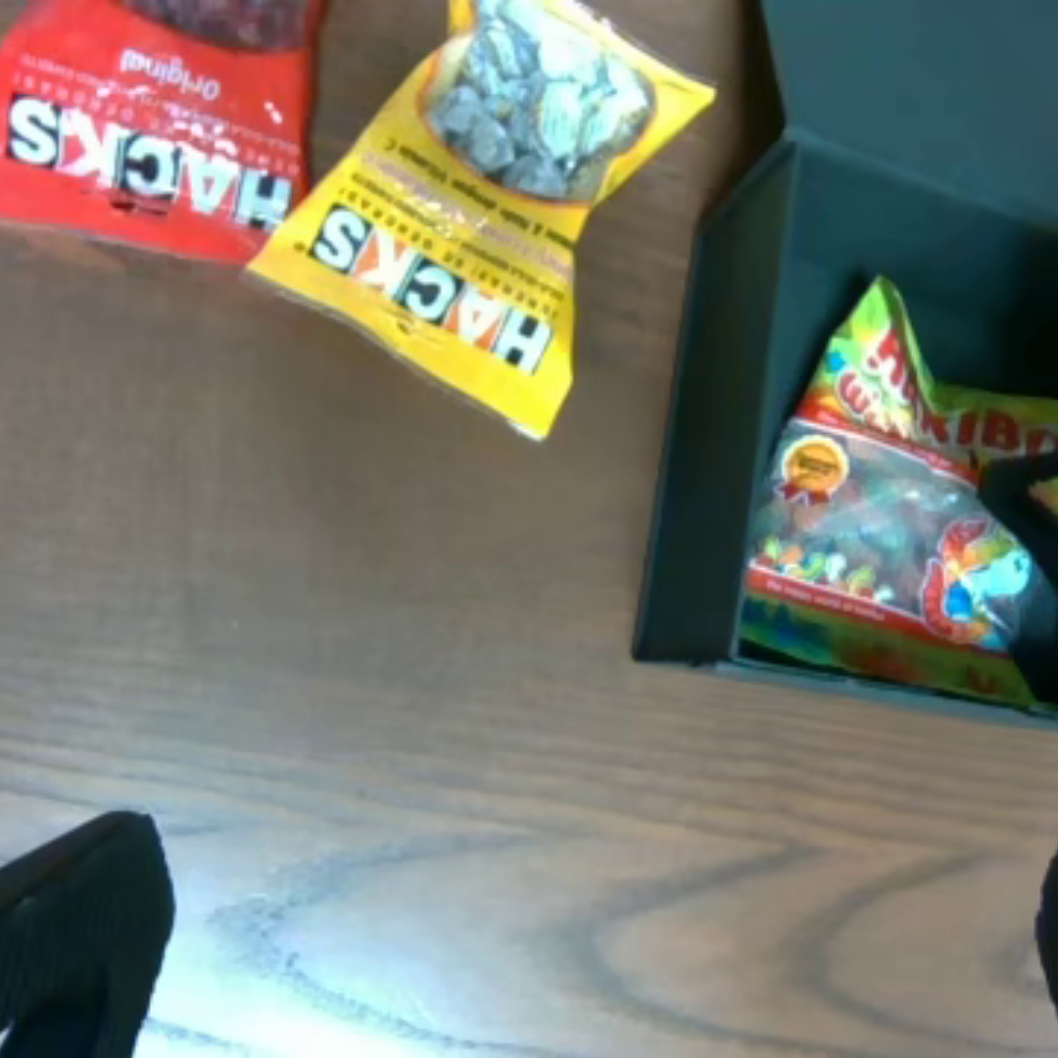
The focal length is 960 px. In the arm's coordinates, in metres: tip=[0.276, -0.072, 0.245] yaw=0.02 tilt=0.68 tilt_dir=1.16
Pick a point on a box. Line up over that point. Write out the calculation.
Box: at (965, 177)
Going straight down, the gripper lands at: (362, 727)
Offset right in the image ≈ 0.198 m
Offset up in the image ≈ 0.199 m
Image right, in the arm's axes = (cos(yaw), sin(yaw)) = (cos(0.02), sin(0.02)) = (1.000, 0.020)
Image up, in the arm's axes = (-sin(yaw), cos(yaw)) = (-0.020, 1.000)
Move = offset right × image right + offset up × image up = 0.198 × (1.000, 0.020) + 0.199 × (-0.020, 1.000) = (0.194, 0.203) m
Goal = tip + move = (0.276, -0.072) + (0.194, 0.203) = (0.470, 0.131) m
Distance to move = √(0.194² + 0.203²) = 0.281 m
Lined up before the move (within 0.02 m)? 0.281 ≥ 0.02, so no
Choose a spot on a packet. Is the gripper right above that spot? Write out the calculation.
Packet: at (130, 119)
Going straight down, the gripper lands at: (362, 727)
Offset right in the image ≈ -0.086 m
Offset up in the image ≈ 0.198 m
Image right, in the arm's axes = (cos(yaw), sin(yaw)) = (cos(0.02), sin(0.02)) = (1.000, 0.020)
Image up, in the arm's axes = (-sin(yaw), cos(yaw)) = (-0.020, 1.000)
Move = offset right × image right + offset up × image up = -0.086 × (1.000, 0.020) + 0.198 × (-0.020, 1.000) = (-0.090, 0.196) m
Goal = tip + move = (0.276, -0.072) + (-0.090, 0.196) = (0.186, 0.124) m
Distance to move = √((-0.090)² + 0.196²) = 0.216 m
Lined up (within 0.02 m)? 0.216 ≥ 0.02, so no
